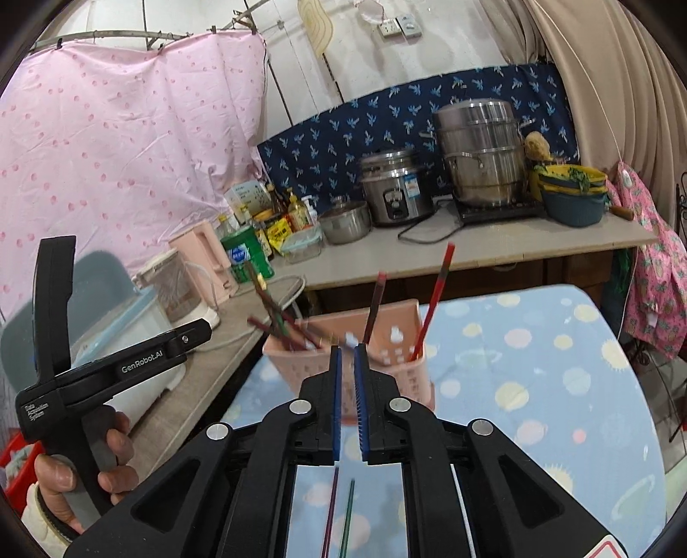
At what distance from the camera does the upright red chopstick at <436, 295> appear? 10.7 in.
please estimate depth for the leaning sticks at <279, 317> 11.8 in.
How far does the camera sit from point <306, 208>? 43.2 in.
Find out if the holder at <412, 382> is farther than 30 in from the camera No.
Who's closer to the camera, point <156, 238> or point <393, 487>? Point <393, 487>.
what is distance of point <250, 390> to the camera 18.1 in.
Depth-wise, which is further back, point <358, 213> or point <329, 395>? Point <358, 213>.
